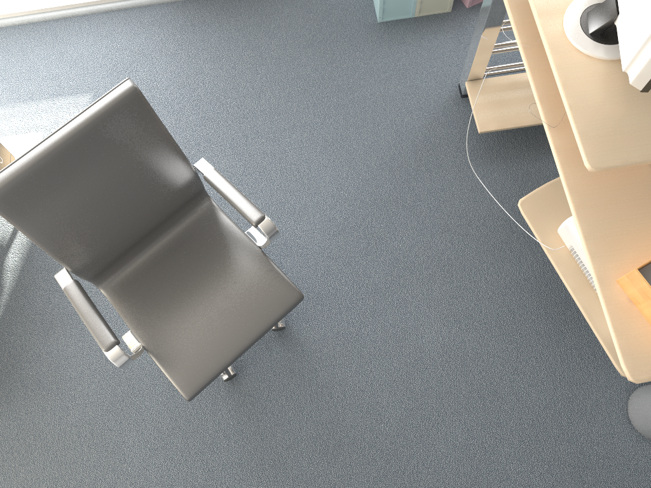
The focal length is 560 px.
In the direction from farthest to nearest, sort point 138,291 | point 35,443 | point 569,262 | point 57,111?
point 57,111
point 35,443
point 569,262
point 138,291

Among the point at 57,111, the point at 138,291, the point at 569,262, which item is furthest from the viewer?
the point at 57,111

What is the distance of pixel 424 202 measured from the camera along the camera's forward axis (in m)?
2.48

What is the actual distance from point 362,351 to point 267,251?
59 cm

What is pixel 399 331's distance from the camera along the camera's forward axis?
7.52 ft

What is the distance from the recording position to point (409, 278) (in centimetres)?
236

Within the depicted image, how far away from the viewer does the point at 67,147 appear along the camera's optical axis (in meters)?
1.46

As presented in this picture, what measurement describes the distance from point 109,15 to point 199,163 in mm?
1603

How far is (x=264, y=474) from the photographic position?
2130 millimetres

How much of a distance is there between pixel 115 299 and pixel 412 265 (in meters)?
1.19

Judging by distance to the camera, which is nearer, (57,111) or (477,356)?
(477,356)

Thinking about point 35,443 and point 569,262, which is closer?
point 569,262

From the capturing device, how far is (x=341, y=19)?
2833 millimetres

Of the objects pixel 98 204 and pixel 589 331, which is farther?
pixel 589 331

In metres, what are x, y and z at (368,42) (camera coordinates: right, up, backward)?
(0.21, 0.99, -2.78)

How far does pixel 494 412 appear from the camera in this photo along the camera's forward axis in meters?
2.17

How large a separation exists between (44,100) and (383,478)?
2.32 metres

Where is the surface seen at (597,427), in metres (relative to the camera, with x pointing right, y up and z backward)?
(1.03, -0.70, -2.14)

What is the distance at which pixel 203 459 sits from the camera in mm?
2159

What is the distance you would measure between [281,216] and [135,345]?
3.01 feet

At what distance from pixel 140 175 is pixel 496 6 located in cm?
143

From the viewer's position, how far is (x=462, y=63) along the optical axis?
8.90 ft

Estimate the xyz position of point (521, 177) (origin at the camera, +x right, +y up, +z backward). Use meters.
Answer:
(0.87, 0.29, -2.50)
